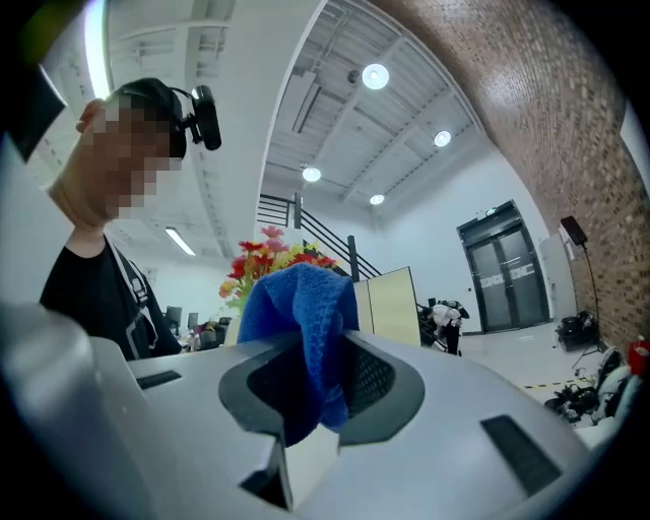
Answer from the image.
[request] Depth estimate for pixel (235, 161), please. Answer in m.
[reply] 1.164 metres
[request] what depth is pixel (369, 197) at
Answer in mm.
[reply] 6572 millimetres
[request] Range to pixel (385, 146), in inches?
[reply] 170.0 inches
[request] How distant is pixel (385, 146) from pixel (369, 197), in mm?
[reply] 2472 millimetres
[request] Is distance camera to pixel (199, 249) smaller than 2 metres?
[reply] no
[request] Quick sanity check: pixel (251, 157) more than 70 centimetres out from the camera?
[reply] yes
